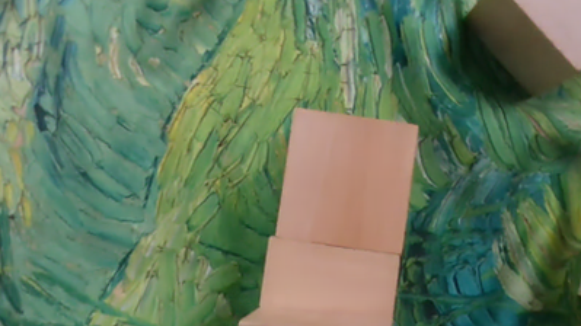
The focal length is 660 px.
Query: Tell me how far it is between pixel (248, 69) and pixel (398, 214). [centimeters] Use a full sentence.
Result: Between pixel (248, 69) and pixel (398, 214), the distance is 12cm.
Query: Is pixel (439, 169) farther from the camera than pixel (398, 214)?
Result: Yep
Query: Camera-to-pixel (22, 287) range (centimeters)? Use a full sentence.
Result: The image puts pixel (22, 287) at a depth of 34cm.
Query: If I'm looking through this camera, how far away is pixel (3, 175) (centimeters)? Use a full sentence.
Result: Measured from the camera, pixel (3, 175) is 35cm away.
